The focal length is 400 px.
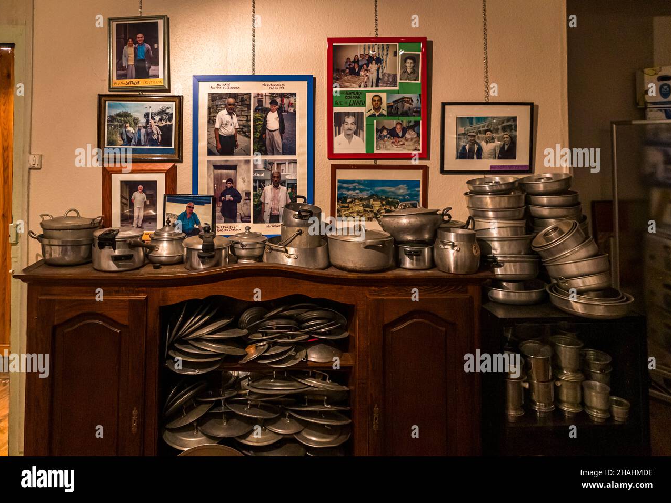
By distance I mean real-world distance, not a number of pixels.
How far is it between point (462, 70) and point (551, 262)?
1.18 meters

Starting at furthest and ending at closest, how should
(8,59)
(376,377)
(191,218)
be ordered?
(8,59) > (191,218) > (376,377)

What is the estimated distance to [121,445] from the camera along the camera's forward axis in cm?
171

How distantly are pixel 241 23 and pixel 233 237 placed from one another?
4.09 ft

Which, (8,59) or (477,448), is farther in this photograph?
(8,59)

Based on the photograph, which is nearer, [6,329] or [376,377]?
[376,377]

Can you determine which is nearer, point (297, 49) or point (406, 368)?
point (406, 368)

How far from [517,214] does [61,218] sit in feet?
7.06

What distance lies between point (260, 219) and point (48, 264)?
3.34 ft

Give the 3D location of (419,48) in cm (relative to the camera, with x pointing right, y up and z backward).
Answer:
(46, 111, -220)

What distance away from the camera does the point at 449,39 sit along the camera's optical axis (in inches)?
87.9

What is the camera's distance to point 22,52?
7.45ft

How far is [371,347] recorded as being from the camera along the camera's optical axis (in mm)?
1717

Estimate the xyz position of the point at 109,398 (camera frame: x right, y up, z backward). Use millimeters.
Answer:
(-964, -626, -1717)

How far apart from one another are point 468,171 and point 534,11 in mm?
952

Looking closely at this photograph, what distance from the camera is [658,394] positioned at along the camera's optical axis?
2.84 meters

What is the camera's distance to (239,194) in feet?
7.42

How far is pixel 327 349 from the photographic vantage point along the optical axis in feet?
6.04

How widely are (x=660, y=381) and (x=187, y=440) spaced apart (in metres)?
3.16

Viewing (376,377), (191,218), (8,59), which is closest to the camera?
(376,377)

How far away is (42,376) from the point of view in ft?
5.56

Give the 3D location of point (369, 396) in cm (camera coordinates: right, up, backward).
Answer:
(15, -63, -173)

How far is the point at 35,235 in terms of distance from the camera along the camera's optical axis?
1788mm
